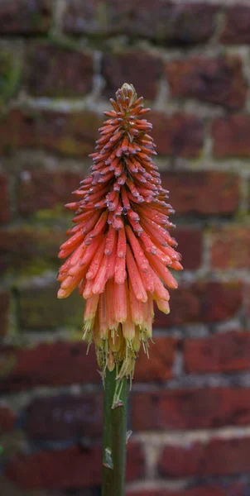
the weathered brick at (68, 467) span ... 0.21 metres
